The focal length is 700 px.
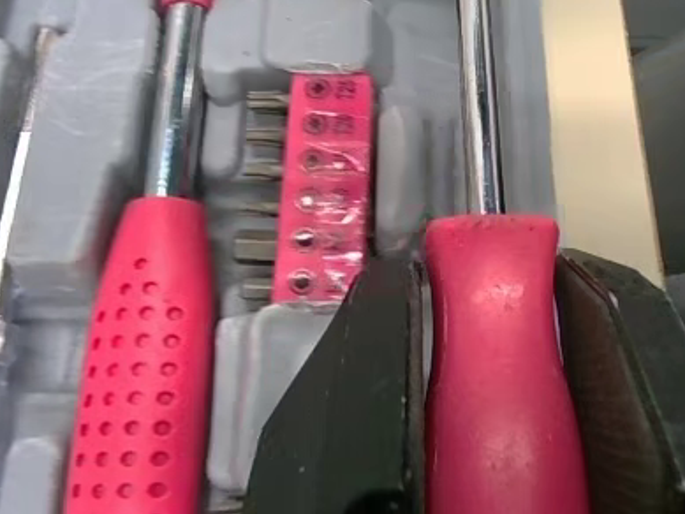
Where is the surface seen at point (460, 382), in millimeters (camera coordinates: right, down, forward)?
(14, 14, 79)

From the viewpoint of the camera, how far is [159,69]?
14.2cm

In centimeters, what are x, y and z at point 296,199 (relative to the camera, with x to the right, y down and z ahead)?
(-0.8, -1.0, 12.7)

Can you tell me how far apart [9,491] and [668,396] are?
10.8 centimetres

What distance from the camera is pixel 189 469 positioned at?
11.9 cm

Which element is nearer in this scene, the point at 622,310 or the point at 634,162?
the point at 622,310

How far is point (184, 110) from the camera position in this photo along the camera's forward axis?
13.9 cm

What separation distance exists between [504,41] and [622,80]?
0.035 meters

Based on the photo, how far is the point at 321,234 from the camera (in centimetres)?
12.6

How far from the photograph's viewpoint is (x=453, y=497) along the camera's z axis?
0.243 feet

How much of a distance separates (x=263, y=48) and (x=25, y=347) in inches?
2.75

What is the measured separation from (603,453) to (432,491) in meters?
0.019

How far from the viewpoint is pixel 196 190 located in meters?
0.139

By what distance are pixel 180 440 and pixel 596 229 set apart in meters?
0.089

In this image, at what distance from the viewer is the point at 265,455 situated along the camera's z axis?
0.064 meters

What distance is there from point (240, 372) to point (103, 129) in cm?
5.4

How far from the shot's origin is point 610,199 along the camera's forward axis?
14.1 centimetres

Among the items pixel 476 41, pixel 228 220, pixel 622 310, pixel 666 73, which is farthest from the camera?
pixel 666 73

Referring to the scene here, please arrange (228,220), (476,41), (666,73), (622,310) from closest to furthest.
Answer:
1. (622,310)
2. (476,41)
3. (228,220)
4. (666,73)

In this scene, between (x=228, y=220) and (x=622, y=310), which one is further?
(x=228, y=220)

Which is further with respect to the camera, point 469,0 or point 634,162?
point 634,162

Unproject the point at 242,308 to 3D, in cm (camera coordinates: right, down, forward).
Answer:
(-1.8, 0.9, 13.0)

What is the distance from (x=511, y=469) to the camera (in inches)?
2.89
